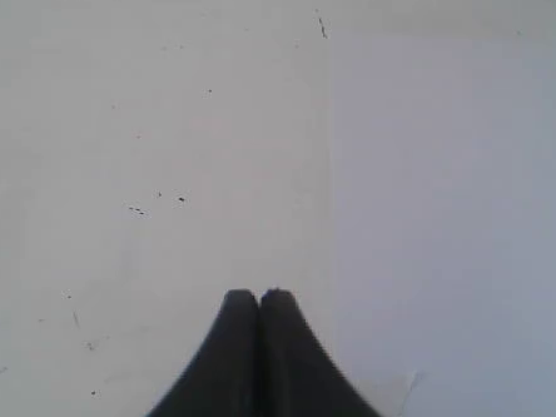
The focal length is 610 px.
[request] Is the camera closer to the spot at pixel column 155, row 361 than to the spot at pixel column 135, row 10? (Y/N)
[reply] Y.
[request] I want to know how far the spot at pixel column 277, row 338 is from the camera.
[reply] 9.6 cm.
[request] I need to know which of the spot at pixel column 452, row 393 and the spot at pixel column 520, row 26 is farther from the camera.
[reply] The spot at pixel column 520, row 26.
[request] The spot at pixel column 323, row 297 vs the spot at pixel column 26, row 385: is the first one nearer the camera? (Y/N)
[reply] N.
